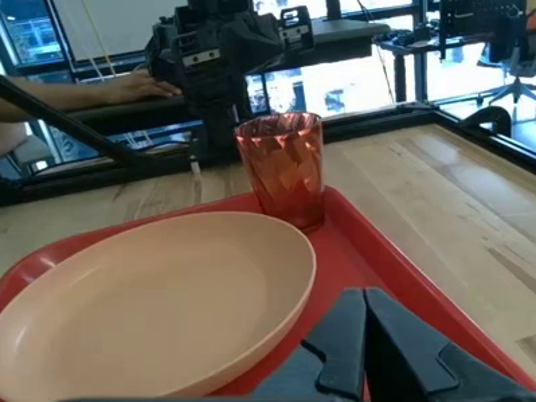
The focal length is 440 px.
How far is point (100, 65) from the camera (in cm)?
312.7
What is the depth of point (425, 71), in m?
3.476
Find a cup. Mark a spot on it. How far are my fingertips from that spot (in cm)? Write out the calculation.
Where the fingertips would meet: at (365, 306), depth ≈ 10.9 cm
Cup: at (280, 140), depth ≈ 41.2 cm
Ahead = object depth - fingertip depth = 41.2 - 10.9 = 30.3 cm
Right of the fingertips ≈ -5.1 cm
Down from the fingertips ≈ -10.5 cm
Distance = √(ahead² + right² + down²) = √(30.3² + (-5.1)² + (-10.5)²) = 32.5 cm
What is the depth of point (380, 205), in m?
0.515
